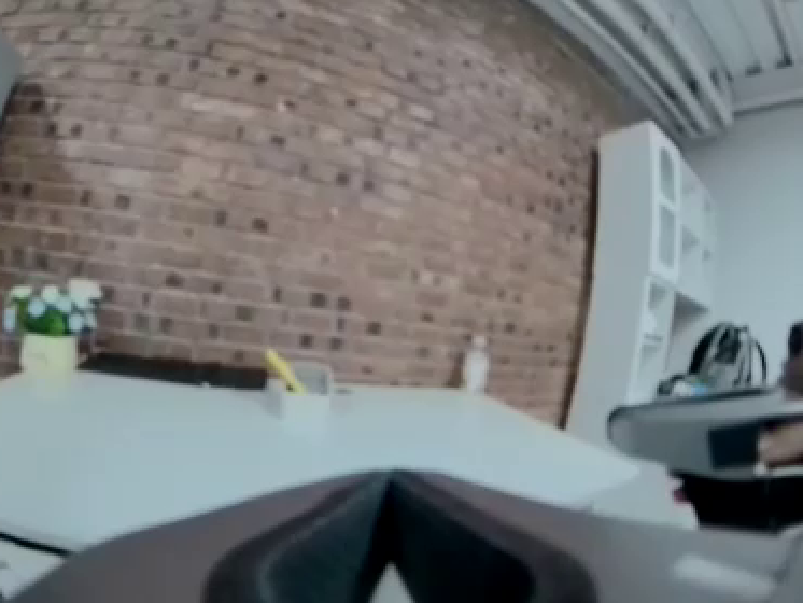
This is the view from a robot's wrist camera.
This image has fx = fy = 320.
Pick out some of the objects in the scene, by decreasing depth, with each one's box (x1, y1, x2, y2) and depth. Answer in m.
white shelf cabinet: [566, 123, 715, 446], 1.022 m
white pen holder: [265, 362, 334, 431], 0.567 m

